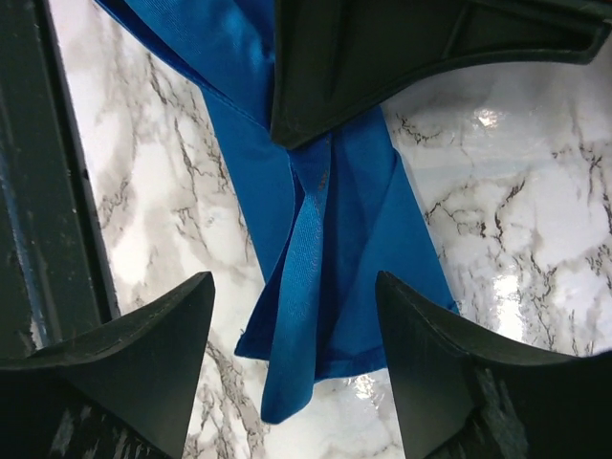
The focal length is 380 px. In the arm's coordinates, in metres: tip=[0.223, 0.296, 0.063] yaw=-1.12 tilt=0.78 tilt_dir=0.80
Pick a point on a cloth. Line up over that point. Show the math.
Cloth: pixel (335, 219)
Spot straight below the gripper: (298, 276)
Offset right in the picture ~ 0.006 m
Offset up in the picture ~ 0.020 m
Picture right, in the arm's axes = (cos(yaw), sin(yaw)) = (cos(-1.12), sin(-1.12)) = (0.436, -0.900)
Picture up, in the arm's axes = (-sin(yaw), cos(yaw)) = (0.900, 0.436)
Move = offset right * picture right + offset up * picture up = 0.006 * (0.436, -0.900) + 0.020 * (0.900, 0.436) = (0.021, 0.003) m
New position = tip + move = (0.223, 0.296) + (0.021, 0.003) = (0.244, 0.299) m
Distance to move = sqrt(0.021**2 + 0.003**2) = 0.021 m
Lined up before the move (within 0.02 m)? 0.021 >= 0.02, so no
